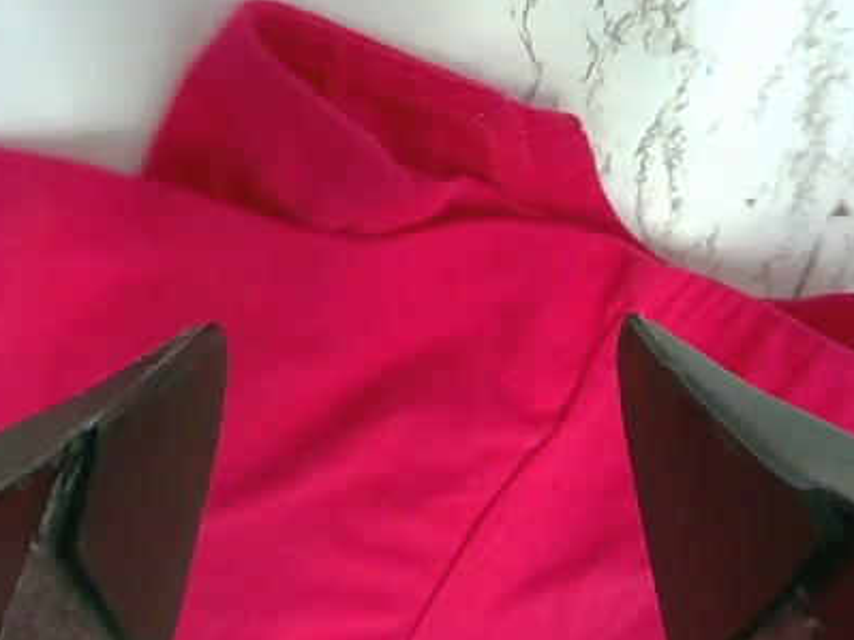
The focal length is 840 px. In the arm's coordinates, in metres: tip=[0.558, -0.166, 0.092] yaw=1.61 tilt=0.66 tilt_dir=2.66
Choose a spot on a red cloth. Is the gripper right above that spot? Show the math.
Red cloth: pixel (422, 566)
Spot straight below the gripper: (327, 237)
Error right in the picture ≈ 0.025 m
Error up in the picture ≈ -0.109 m
Picture right, in the arm's axes = (cos(yaw), sin(yaw)) = (cos(1.61), sin(1.61)) = (-0.039, 0.999)
Picture up, in the arm's axes = (-sin(yaw), cos(yaw)) = (-0.999, -0.039)
Move = error right × picture right + error up × picture up = 0.025 × (-0.039, 0.999) + (-0.109) × (-0.999, -0.039) = (0.108, 0.029) m
Goal = tip + move = (0.558, -0.166) + (0.108, 0.029) = (0.666, -0.137) m
Distance to move = √(0.108² + 0.029²) = 0.112 m
Lined up (within 0.02 m)? 0.112 ≥ 0.02, so no
